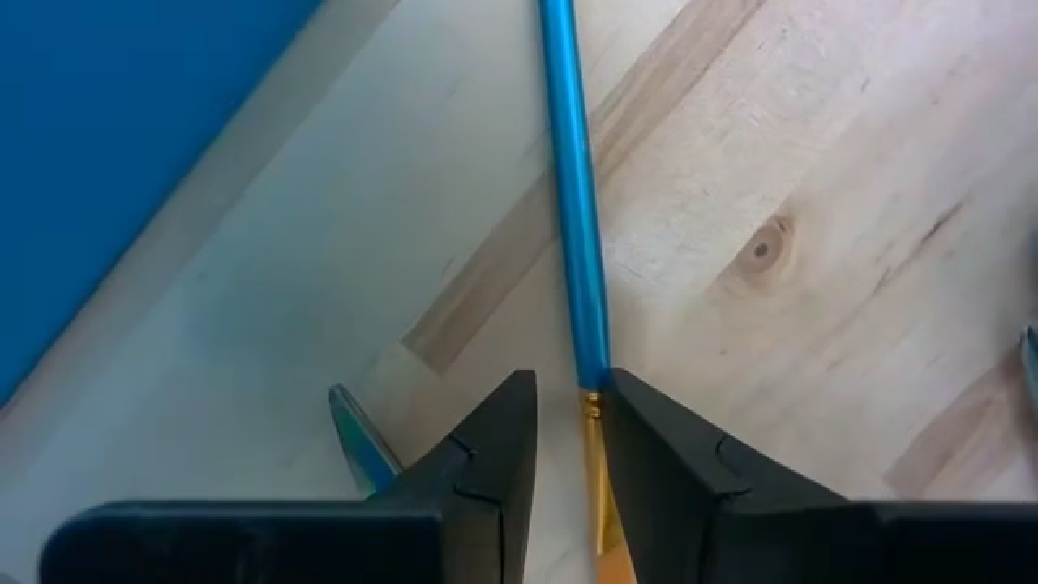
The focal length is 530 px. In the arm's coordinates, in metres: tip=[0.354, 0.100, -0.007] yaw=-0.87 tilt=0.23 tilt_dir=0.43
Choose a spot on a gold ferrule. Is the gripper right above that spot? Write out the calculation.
Gold ferrule: pixel (592, 425)
Where the gripper would land: (569, 382)
Gap right in the image ≈ 0.006 m
Gap up in the image ≈ -0.009 m
Image right, in the arm's axes = (cos(yaw), sin(yaw)) = (cos(-0.87), sin(-0.87)) = (0.645, -0.764)
Image up, in the arm's axes = (-sin(yaw), cos(yaw)) = (0.764, 0.645)
Move = gap right × image right + gap up × image up = 0.006 × (0.645, -0.764) + (-0.009) × (0.764, 0.645) = (-0.003, -0.010) m
Goal = tip + move = (0.354, 0.100) + (-0.003, -0.010) = (0.351, 0.090) m
Distance to move = √((-0.003)² + (-0.010)²) = 0.010 m
Lined up (within 0.02 m)? 0.010 < 0.02, so yes
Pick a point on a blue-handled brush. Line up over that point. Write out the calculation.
Blue-handled brush: pixel (566, 193)
Where the gripper would land: (569, 382)
Gap right in the image ≈ -0.001 m
Gap up in the image ≈ 0.040 m
Image right, in the arm's axes = (cos(yaw), sin(yaw)) = (cos(-0.87), sin(-0.87)) = (0.645, -0.764)
Image up, in the arm's axes = (-sin(yaw), cos(yaw)) = (0.764, 0.645)
Move = gap right × image right + gap up × image up = -0.001 × (0.645, -0.764) + 0.040 × (0.764, 0.645) = (0.030, 0.027) m
Goal = tip + move = (0.354, 0.100) + (0.030, 0.027) = (0.384, 0.127) m
Distance to move = √(0.030² + 0.027²) = 0.040 m
Lined up to begin with (within 0.02 m)? 0.040 ≥ 0.02, so no
